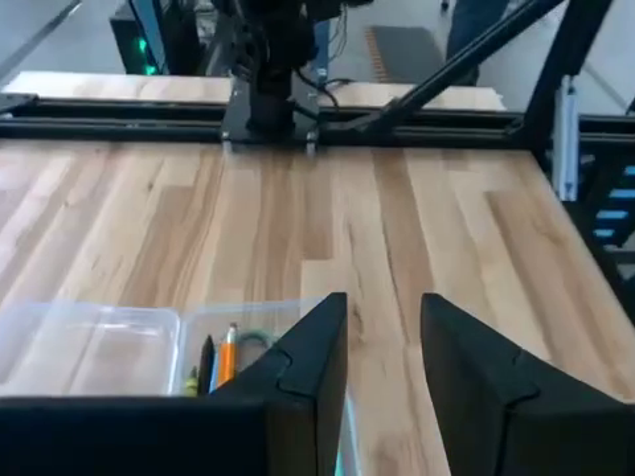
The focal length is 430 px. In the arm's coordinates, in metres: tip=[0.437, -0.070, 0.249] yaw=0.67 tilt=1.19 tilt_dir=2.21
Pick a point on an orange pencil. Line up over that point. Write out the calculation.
Orange pencil: at (229, 345)
Where the gripper would land: below the picture
Offset right in the picture ≈ -0.099 m
Offset up in the picture ≈ 0.139 m
Picture right, in the arm's axes = (cos(yaw), sin(yaw)) = (cos(0.67), sin(0.67)) = (0.784, 0.621)
Picture up, in the arm's axes = (-sin(yaw), cos(yaw)) = (-0.621, 0.784)
Move = offset right × picture right + offset up × picture up = -0.099 × (0.784, 0.621) + 0.139 × (-0.621, 0.784) = (-0.164, 0.047) m
Target = tip + move = (0.437, -0.070) + (-0.164, 0.047) = (0.273, -0.023) m
Distance to move = √((-0.164)² + 0.047²) = 0.171 m
Already lined up (within 0.02 m)? 0.171 ≥ 0.02, so no
